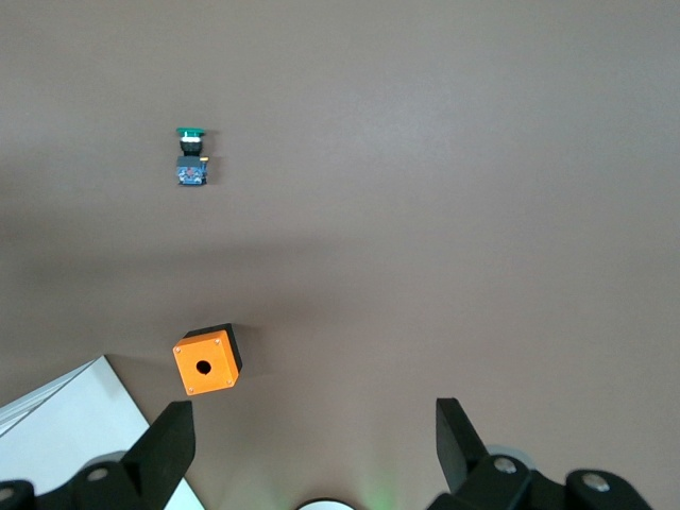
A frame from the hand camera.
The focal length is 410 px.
From the viewpoint of this photo, the point at (x=293, y=252) is 0.63 meters away.
Of the point at (x=151, y=395) and the point at (x=145, y=106), the one with the larger depth is the point at (x=151, y=395).
The estimated depth of the point at (x=81, y=316) from the camera is 0.64 meters.
The camera sees the point at (x=51, y=298) at a depth of 0.64 meters.
